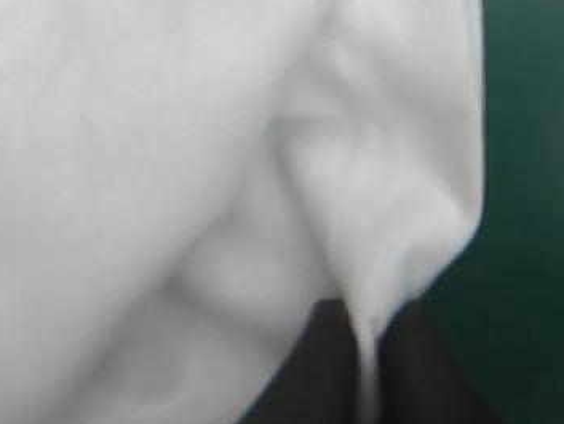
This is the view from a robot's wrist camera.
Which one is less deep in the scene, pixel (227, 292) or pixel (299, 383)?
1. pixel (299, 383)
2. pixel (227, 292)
1
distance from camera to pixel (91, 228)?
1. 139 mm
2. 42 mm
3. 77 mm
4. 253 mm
1
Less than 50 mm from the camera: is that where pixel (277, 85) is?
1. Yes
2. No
2
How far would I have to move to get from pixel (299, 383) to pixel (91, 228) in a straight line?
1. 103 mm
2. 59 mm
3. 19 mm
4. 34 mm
2
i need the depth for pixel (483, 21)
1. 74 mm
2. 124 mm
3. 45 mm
2
